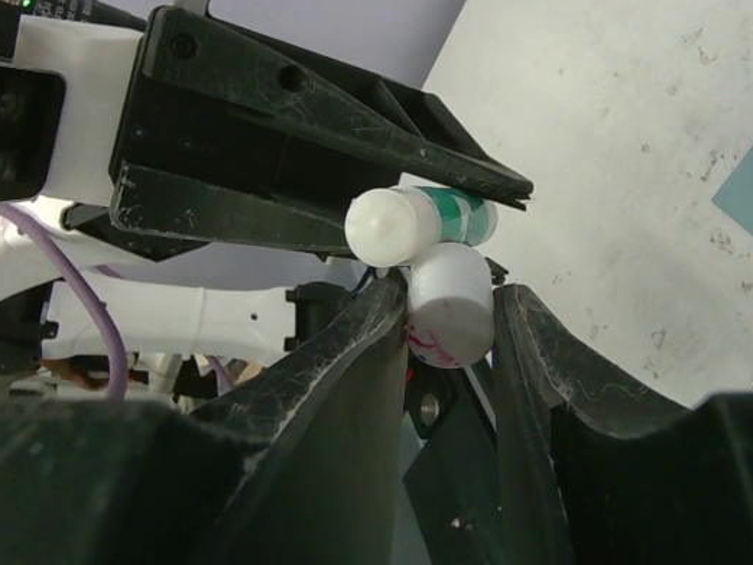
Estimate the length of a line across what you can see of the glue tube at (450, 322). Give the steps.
True span: about 2.8 cm
Edges: (450, 243), (450, 367)
Span in the image = 367 - 243 = 124 px
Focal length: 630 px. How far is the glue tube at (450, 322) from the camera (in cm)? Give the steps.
Depth = focal length * true span / span in the image = 630 * 2.8 / 124 = 14.2 cm
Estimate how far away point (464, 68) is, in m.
0.72
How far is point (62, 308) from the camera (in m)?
0.47
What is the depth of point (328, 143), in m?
0.20
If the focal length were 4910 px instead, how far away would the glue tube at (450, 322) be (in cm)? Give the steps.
Depth = focal length * true span / span in the image = 4910 * 2.8 / 124 = 110.9 cm
